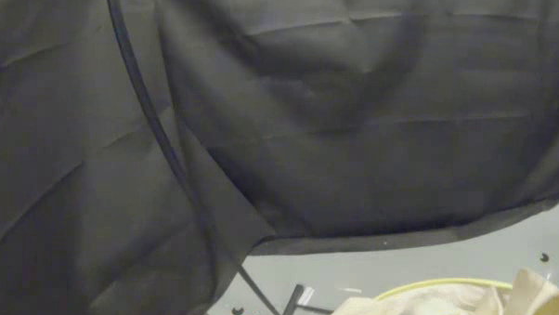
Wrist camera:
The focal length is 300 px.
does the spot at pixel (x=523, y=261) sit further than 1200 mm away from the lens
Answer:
No.
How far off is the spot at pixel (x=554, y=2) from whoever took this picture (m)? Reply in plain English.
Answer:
Looking through the camera, the spot at pixel (x=554, y=2) is about 0.482 m away.
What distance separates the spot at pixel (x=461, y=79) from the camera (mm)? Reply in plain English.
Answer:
In this image, the depth of the spot at pixel (x=461, y=79) is roughly 725 mm.
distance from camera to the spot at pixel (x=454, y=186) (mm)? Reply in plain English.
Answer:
The spot at pixel (x=454, y=186) appears at a camera distance of 921 mm.
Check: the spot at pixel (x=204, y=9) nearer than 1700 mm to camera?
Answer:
Yes.
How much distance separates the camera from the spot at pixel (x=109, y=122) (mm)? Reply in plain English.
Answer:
From where the picture was taken, the spot at pixel (x=109, y=122) is about 793 mm away.
